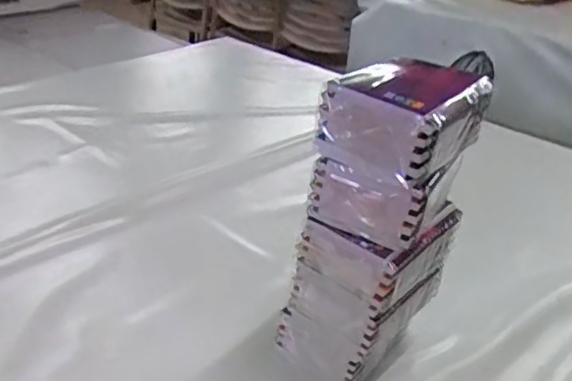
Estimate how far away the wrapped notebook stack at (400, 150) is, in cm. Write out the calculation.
Edges: (401, 58), (401, 250)
Physical span ≈ 16.1 cm
Span in the image = 250 − 58 = 192 px
Focal length ≈ 570 px
Distance from the camera = focal length × physical span ÷ span in the image = 570 × 16.1 ÷ 192 = 47.8 cm
